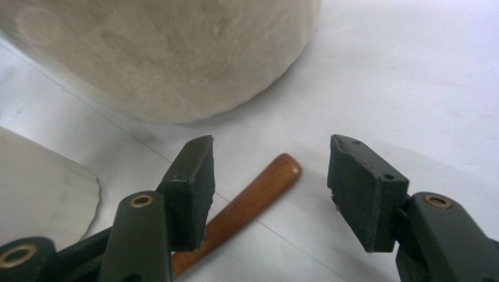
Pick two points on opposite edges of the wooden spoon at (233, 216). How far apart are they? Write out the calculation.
True size ≈ 1.4 cm
Edge pixels: (225, 207), (243, 227)
Size in the image = √((243 − 225)² + (227 − 207)²) = 27 px
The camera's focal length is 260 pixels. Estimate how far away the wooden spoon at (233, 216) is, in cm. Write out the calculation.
Distance = focal length × true size / size in the image = 260 × 1.4 / 27 = 13.5 cm
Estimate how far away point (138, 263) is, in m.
0.050
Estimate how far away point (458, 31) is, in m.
0.144
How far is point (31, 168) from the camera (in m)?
0.123
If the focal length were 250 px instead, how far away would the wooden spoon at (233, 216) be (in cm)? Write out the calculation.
Distance = focal length × true size / size in the image = 250 × 1.4 / 27 = 13.0 cm
